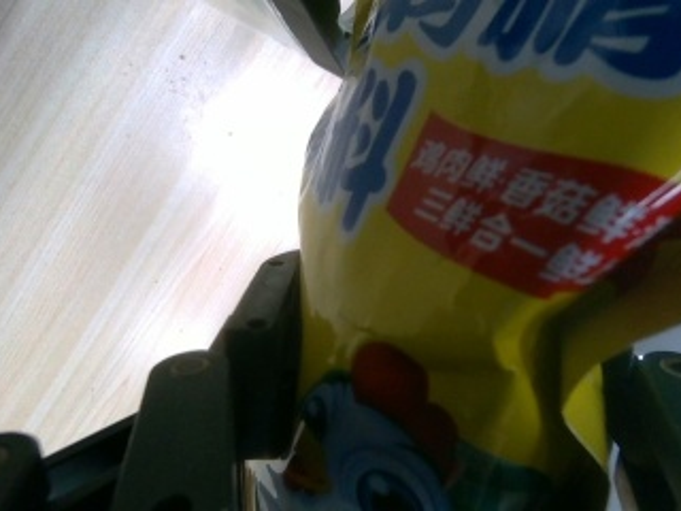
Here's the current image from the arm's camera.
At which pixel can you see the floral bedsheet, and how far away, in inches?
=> I can't tell, because I don't see any floral bedsheet.
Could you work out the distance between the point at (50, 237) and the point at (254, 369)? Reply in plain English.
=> Roughly 6.4 inches in a straight line.
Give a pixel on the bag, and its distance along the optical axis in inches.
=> (507, 192), 2.1 inches
